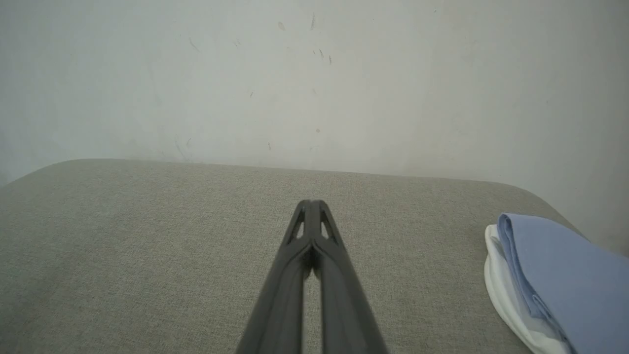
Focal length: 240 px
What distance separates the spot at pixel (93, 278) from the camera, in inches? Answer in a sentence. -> The camera sees the spot at pixel (93, 278) at a depth of 10.1 inches.
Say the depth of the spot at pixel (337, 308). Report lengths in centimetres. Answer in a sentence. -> Looking through the camera, the spot at pixel (337, 308) is about 6.1 centimetres away.
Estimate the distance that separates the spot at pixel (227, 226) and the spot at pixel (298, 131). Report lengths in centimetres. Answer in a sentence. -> In the real scene, the spot at pixel (227, 226) and the spot at pixel (298, 131) are separated by 32.9 centimetres, point to point.
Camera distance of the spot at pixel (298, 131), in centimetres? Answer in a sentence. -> The distance from the camera to the spot at pixel (298, 131) is 59.1 centimetres.
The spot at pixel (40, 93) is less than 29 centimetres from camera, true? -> no
